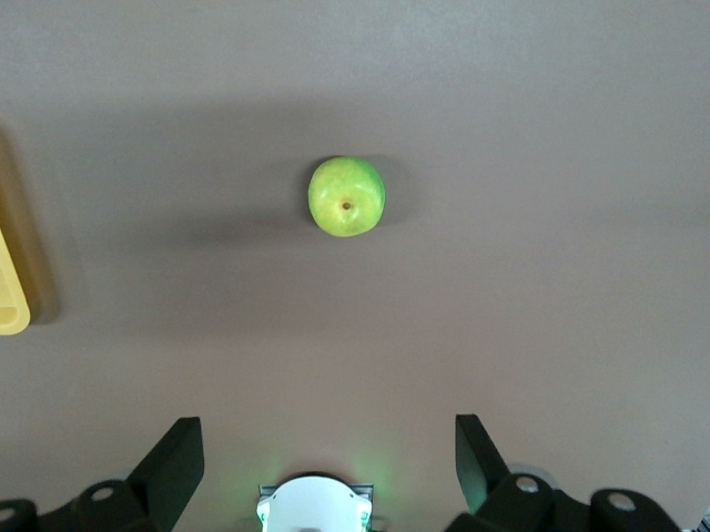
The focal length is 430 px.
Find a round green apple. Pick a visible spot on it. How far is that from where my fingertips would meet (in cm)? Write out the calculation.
Where the fingertips would meet: at (329, 423), depth: about 16.4 cm
Round green apple: at (346, 188), depth: about 41.9 cm
Forward = object depth - fingertip depth = 41.9 - 16.4 = 25.5 cm
Right of the fingertips: about 0.0 cm
Down from the fingertips: about -13.6 cm
Distance = sqrt(forward^2 + right^2 + down^2) = sqrt(25.5^2 + 0.0^2 + (-13.6)^2) = 28.9 cm
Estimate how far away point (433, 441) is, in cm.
65.8
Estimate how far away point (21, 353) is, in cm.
57.5
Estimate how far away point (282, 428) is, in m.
0.64
